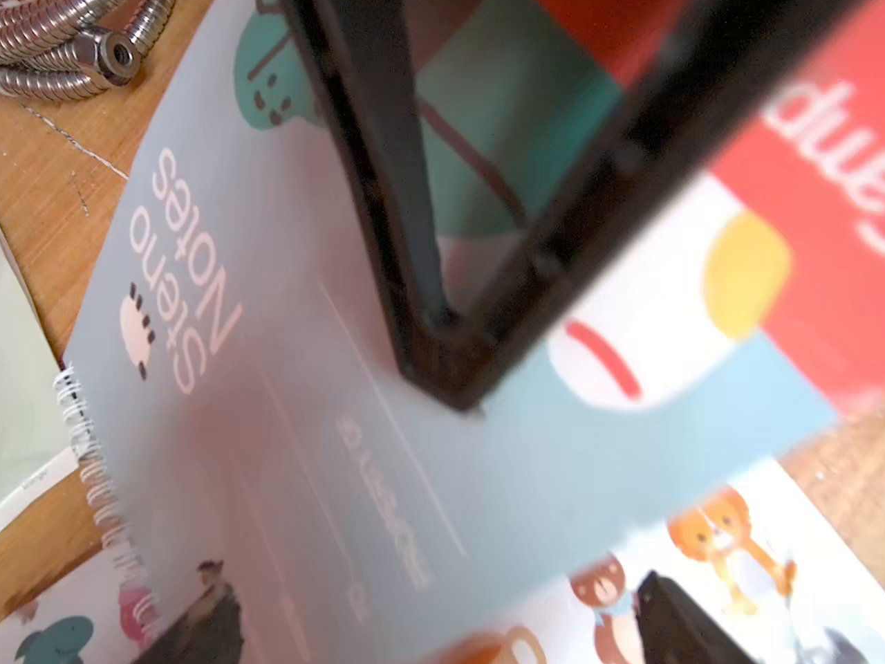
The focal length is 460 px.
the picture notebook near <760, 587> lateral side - Right
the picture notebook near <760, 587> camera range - 14.2 centimeters
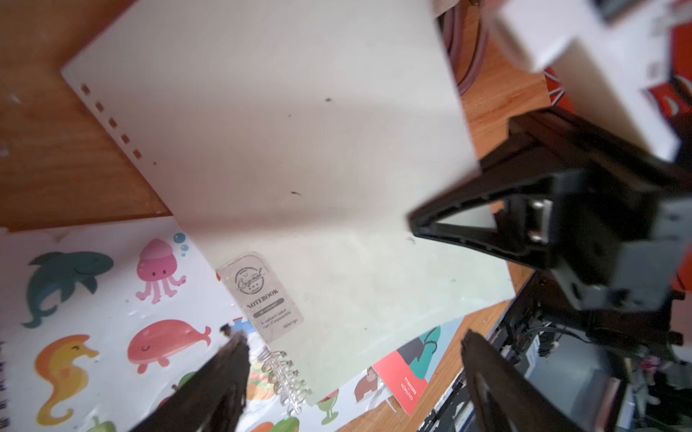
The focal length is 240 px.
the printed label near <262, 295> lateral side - Left
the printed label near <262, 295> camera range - 17.3 centimeters
